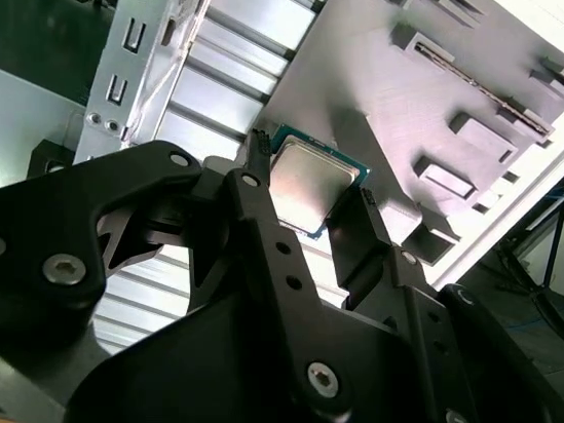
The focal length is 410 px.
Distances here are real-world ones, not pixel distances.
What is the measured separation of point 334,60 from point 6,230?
0.284m

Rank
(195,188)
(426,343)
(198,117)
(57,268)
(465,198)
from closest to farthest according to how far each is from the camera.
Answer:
1. (57,268)
2. (426,343)
3. (195,188)
4. (198,117)
5. (465,198)

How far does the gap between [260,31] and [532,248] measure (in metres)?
1.362

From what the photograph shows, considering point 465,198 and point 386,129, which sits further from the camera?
point 465,198

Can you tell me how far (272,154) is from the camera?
144 millimetres

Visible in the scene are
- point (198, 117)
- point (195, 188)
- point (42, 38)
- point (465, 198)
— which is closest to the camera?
point (195, 188)

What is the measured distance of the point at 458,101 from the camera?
33.0 centimetres

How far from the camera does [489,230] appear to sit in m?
0.415

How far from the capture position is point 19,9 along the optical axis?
0.262 meters

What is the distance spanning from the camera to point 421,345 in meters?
0.083

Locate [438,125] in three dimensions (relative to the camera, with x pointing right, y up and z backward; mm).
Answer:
(131, 72, -342)

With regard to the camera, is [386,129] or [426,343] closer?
[426,343]

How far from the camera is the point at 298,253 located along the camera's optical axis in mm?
89

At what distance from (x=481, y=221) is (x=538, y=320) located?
1.715 m

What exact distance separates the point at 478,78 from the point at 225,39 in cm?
20.0

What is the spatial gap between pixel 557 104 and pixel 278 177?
306 millimetres

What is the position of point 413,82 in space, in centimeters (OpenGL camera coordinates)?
(10.4, 10.2, -32.0)

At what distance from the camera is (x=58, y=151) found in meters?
0.176

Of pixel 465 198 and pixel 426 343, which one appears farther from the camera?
pixel 465 198

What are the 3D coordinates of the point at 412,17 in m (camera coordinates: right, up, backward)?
(0.095, 0.141, -0.293)

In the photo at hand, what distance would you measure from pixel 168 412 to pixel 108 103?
5.16 inches

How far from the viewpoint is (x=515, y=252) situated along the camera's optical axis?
1.383 metres

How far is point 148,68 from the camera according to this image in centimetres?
14.8
